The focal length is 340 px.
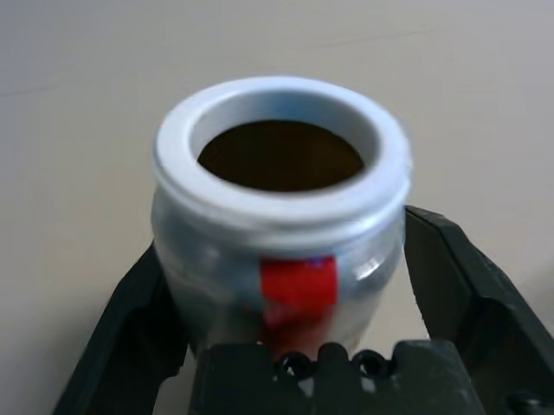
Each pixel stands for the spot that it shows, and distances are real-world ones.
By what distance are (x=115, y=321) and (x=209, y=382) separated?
2.7 cm

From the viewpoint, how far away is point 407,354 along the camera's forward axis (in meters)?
0.065

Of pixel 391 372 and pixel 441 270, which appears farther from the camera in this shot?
pixel 441 270

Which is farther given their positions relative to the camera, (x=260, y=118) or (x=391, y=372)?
(x=260, y=118)

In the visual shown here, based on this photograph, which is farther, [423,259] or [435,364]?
[423,259]

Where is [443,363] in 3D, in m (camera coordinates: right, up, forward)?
(0.031, -0.028, 0.062)

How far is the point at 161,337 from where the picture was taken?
0.273 ft

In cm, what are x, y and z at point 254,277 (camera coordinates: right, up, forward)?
(-0.4, -1.3, 6.7)

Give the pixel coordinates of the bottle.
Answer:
(217,252)

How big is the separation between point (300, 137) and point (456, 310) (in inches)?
2.30

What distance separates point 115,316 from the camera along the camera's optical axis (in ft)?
0.242

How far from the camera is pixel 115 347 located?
2.72 inches

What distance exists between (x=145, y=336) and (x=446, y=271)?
77 mm

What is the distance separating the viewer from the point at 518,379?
69 mm

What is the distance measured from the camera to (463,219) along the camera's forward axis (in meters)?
0.206

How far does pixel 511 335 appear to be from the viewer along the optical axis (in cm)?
7.2

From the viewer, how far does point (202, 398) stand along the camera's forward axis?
0.187 ft
